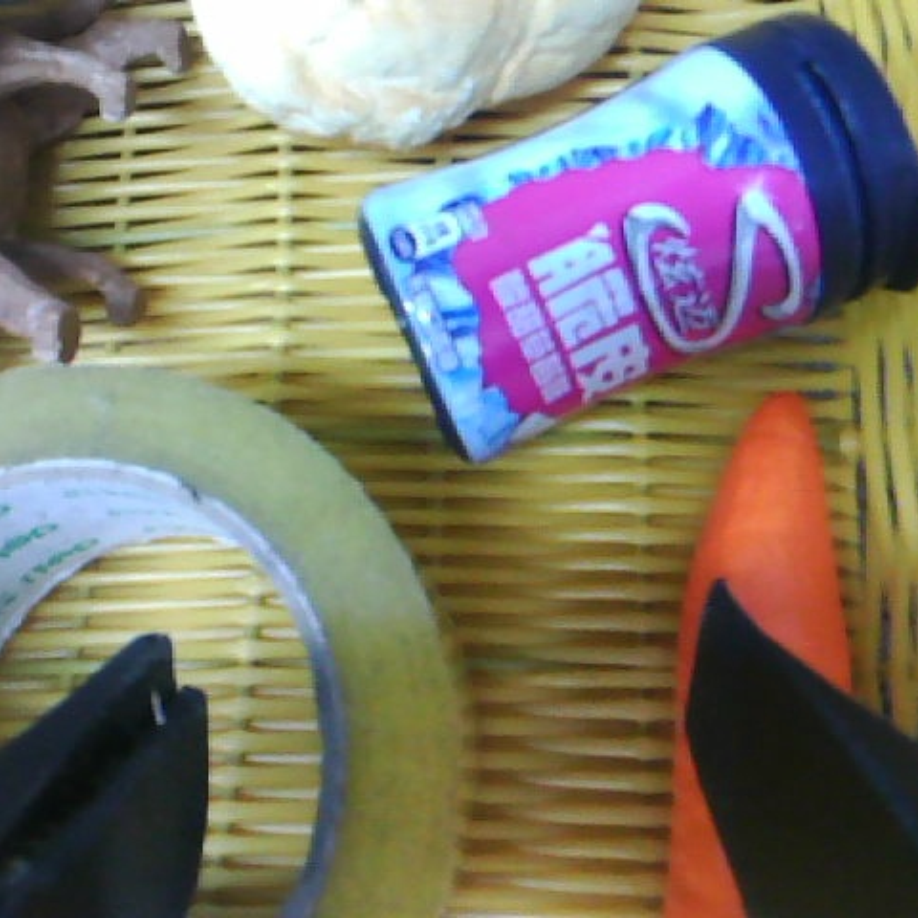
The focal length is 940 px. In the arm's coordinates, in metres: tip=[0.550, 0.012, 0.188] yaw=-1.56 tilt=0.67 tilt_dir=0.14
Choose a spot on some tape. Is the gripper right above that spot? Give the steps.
Tape: at (381, 576)
Spot straight below the gripper: (450, 697)
Error right in the image ≈ -0.009 m
Error up in the image ≈ 0.016 m
Image right, in the arm's axes = (cos(yaw), sin(yaw)) = (cos(-1.56), sin(-1.56)) = (0.011, -1.000)
Image up, in the arm's axes = (-sin(yaw), cos(yaw)) = (1.000, 0.011)
Move = error right · image right + error up · image up = -0.009 · (0.011, -1.000) + 0.016 · (1.000, 0.011) = (0.016, 0.009) m
Target = tip + move = (0.550, 0.012) + (0.016, 0.009) = (0.566, 0.021) m
Distance to move = √(0.016² + 0.009²) = 0.018 m
Lined up (within 0.02 m)? 0.018 < 0.02, so yes
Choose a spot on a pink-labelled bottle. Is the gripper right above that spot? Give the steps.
Pink-labelled bottle: at (639, 247)
Spot straight below the gripper: (450, 697)
Error right in the image ≈ 0.031 m
Error up in the image ≈ 0.065 m
Image right, in the arm's axes = (cos(yaw), sin(yaw)) = (cos(-1.56), sin(-1.56)) = (0.011, -1.000)
Image up, in the arm's axes = (-sin(yaw), cos(yaw)) = (1.000, 0.011)
Move = error right · image right + error up · image up = 0.031 · (0.011, -1.000) + 0.065 · (1.000, 0.011) = (0.065, -0.030) m
Target = tip + move = (0.550, 0.012) + (0.065, -0.030) = (0.615, -0.018) m
Distance to move = √(0.065² + (-0.030)²) = 0.072 m
Lined up (within 0.02 m)? 0.072 ≥ 0.02, so no
